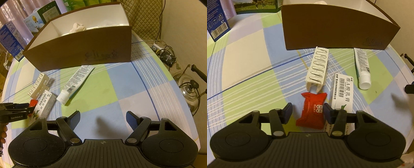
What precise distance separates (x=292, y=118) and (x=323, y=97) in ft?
0.228

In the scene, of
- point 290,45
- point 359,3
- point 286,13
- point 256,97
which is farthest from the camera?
point 359,3

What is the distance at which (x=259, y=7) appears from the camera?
1.011 ft

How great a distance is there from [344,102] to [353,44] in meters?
0.178

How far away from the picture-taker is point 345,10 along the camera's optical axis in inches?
5.94

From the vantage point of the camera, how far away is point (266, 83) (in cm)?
20.1

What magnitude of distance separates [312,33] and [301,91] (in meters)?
0.129

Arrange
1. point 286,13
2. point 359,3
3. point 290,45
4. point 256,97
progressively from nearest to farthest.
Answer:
1. point 286,13
2. point 256,97
3. point 290,45
4. point 359,3

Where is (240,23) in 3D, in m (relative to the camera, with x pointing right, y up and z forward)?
(-0.308, 0.263, 0.298)

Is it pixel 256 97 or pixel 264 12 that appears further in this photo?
pixel 264 12

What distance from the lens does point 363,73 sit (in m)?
0.203

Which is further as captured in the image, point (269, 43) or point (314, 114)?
point (269, 43)

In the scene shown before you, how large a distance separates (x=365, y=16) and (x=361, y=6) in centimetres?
28.9

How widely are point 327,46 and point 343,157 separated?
25.2cm

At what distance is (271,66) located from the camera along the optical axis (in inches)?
8.65

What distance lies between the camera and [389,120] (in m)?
0.183

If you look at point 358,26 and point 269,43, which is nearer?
point 358,26

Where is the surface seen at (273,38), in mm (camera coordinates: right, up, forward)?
(-108, 134, 259)

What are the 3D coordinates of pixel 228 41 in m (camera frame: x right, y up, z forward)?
(-0.295, 0.152, 0.248)

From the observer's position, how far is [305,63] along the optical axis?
230 millimetres

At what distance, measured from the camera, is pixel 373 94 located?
21.1 centimetres

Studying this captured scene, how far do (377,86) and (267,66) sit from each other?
282mm

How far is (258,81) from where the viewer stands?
0.659 feet
